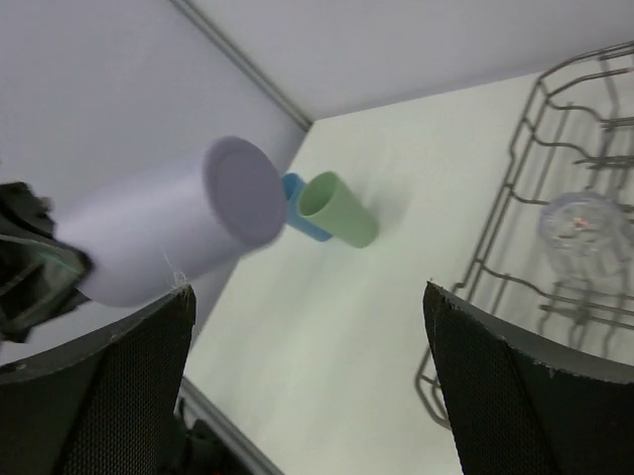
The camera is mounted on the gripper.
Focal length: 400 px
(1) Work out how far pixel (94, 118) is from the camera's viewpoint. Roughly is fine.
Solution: Pixel (94, 118) has a depth from the camera of 77 cm.
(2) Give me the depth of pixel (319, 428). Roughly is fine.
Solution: The depth of pixel (319, 428) is 55 cm.
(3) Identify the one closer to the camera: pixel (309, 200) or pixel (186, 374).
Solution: Looking at pixel (309, 200) and pixel (186, 374), the camera sits closer to pixel (309, 200).
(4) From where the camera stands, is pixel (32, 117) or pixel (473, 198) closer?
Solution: Between pixel (32, 117) and pixel (473, 198), the one that comes first in depth is pixel (473, 198).
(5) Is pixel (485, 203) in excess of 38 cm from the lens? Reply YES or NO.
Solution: YES
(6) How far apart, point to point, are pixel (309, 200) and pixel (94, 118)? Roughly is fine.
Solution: The segment joining pixel (309, 200) and pixel (94, 118) has a length of 47 cm.
